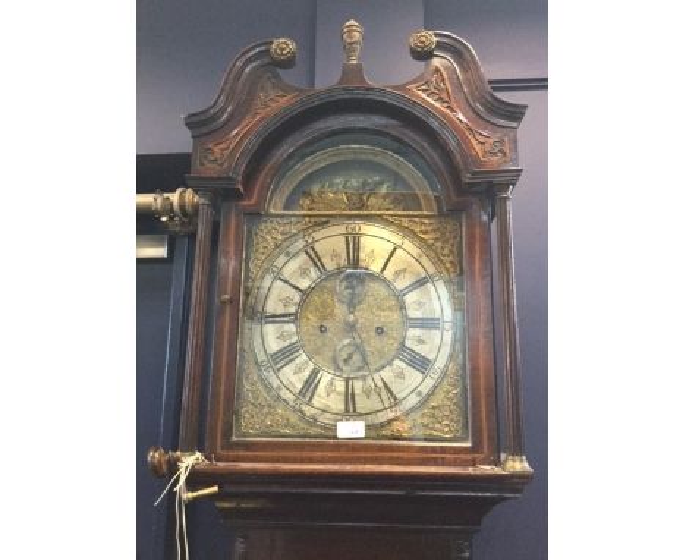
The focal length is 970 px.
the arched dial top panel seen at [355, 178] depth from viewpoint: 134 cm
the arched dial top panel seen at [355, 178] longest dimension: 22 cm
